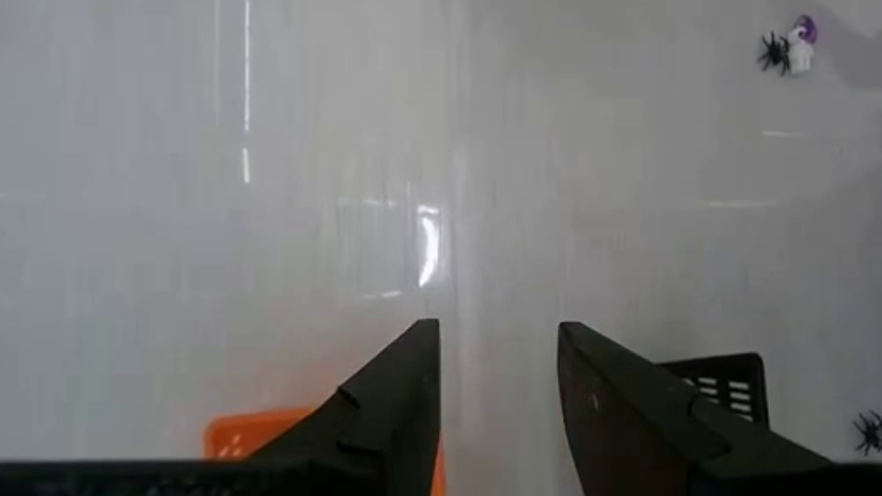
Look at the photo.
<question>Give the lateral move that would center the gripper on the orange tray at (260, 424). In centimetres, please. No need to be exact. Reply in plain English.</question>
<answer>For the fingers to line up with the orange tray at (260, 424), the hand should shift 10 cm left.</answer>
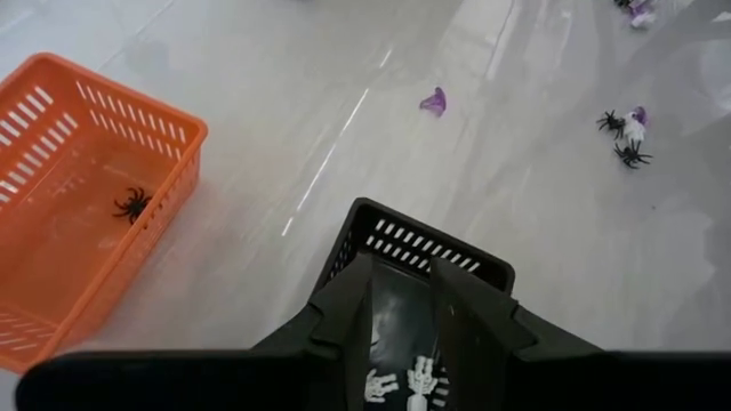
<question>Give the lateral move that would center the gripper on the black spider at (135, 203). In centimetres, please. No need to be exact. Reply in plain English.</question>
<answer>For the fingers to line up with the black spider at (135, 203), the hand should shift 17 cm left.</answer>
